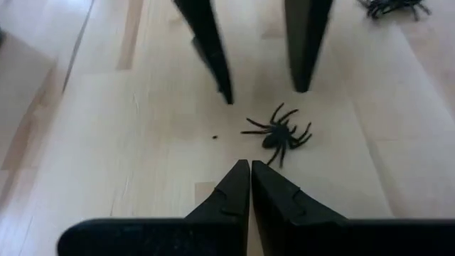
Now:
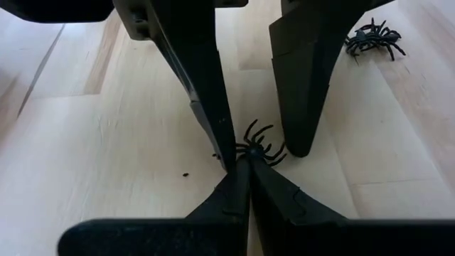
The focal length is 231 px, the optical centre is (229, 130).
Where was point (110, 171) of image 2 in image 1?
[147, 136]
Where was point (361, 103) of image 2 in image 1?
[381, 65]
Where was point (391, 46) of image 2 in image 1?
[415, 6]
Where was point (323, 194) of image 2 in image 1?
[343, 151]
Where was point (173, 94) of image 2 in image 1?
[198, 66]
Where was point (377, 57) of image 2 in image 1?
[400, 19]
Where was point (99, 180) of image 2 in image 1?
[138, 145]
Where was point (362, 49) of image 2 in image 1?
[384, 11]
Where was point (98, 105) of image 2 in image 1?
[130, 80]
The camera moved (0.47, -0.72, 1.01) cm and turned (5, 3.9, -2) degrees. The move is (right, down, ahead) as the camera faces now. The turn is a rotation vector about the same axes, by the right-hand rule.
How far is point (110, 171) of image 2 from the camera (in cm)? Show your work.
Match in image 1: (147, 136)
Lens distortion: small
Corrected for the turn = (147, 136) rotated by (-5, -3.9, 2) degrees = (128, 153)
Parallax in x = 128 − 110 = 18 px
Pixels from centre = 128 − 229 = -101 px
Depth = (focal length × move right − pixels from centre × move ahead) ÷ parallax = (231 × 0.47 − (-101) × 1.01) ÷ 18 = (108.57 − (-102.01)) ÷ 18 = 210.58 ÷ 18 = 11.7 cm
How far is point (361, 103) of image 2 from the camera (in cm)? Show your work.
Match in image 1: (381, 65)
Lens distortion: small
Corrected for the turn = (381, 65) rotated by (-5, -3.9, 2) degrees = (359, 93)
Parallax in y = 93 − 103 = -10 px
Pixels from centre = 93 − 130 = -37 px
Depth = (focal length × move down − pixels from centre × move ahead) ÷ parallax = (231 × (-0.72) − (-37) × 1.01) ÷ (-10) = (-166.32 − (-37.37)) ÷ (-10) = -128.95 ÷ (-10) = 12.9 cm
